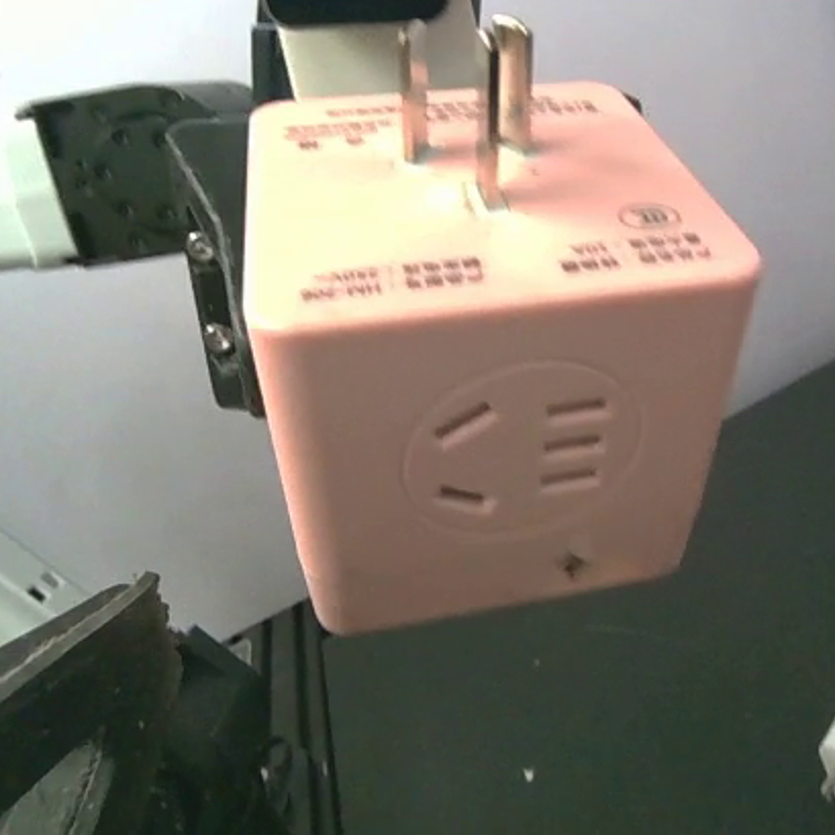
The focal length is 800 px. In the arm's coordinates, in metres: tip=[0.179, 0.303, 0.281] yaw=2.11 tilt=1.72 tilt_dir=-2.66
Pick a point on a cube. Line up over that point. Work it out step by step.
Cube: at (505, 366)
Spot straight below the gripper: (539, 625)
Gap right in the picture ≈ 0.008 m (measured parallel to the ground, though from here the point appears left of the landing spot)
Gap up in the picture ≈ 0.005 m
Picture right, in the arm's axes = (cos(yaw), sin(yaw)) = (cos(2.11), sin(2.11)) = (-0.513, 0.858)
Picture up, in the arm's axes = (-sin(yaw), cos(yaw)) = (-0.858, -0.513)
Move = gap right · picture right + gap up · picture up = 0.008 · (-0.513, 0.858) + 0.005 · (-0.858, -0.513) = (-0.008, 0.004) m
Target = tip + move = (0.179, 0.303) + (-0.008, 0.004) = (0.171, 0.307) m
Length of the move = √((-0.008)² + 0.004²) = 0.009 m
Already lined up (within 0.02 m)? 0.009 < 0.02, so yes
